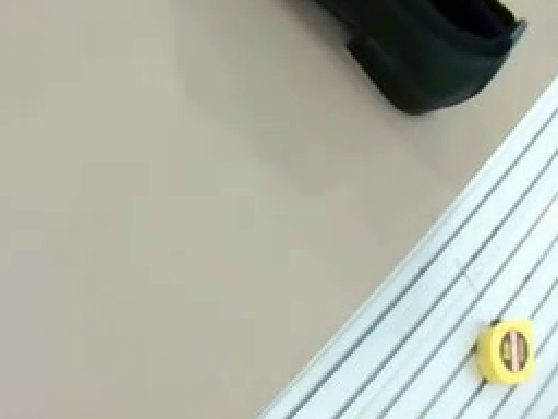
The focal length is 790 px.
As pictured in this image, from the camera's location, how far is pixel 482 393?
71.1 centimetres

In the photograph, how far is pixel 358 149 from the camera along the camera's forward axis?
517 mm

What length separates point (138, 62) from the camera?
1.478 feet

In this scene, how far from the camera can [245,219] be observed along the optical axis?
0.462 meters

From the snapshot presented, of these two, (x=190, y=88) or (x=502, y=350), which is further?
(x=502, y=350)

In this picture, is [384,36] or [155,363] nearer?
[155,363]

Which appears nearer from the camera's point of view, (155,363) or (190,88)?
(155,363)

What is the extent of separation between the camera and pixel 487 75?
0.484 metres

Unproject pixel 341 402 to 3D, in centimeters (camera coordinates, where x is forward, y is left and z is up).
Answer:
(63.4, -5.3, -15.6)

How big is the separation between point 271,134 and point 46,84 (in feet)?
0.462

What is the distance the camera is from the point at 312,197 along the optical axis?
1.608ft

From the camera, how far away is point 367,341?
0.658 metres

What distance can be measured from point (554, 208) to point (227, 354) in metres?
0.500

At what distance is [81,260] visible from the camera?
408 millimetres

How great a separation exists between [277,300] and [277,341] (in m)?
0.024

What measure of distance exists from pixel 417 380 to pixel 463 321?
0.077 m

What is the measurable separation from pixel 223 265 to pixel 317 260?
0.209ft

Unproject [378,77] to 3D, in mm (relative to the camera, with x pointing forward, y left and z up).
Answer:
(521, -67, 87)

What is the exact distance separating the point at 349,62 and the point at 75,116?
19.8cm

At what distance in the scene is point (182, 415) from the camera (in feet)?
1.369

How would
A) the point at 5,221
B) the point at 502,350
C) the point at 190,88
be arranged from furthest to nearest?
the point at 502,350 → the point at 190,88 → the point at 5,221

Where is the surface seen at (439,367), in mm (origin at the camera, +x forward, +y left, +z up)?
(690, -145, -139)

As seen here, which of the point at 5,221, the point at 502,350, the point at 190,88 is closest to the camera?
the point at 5,221
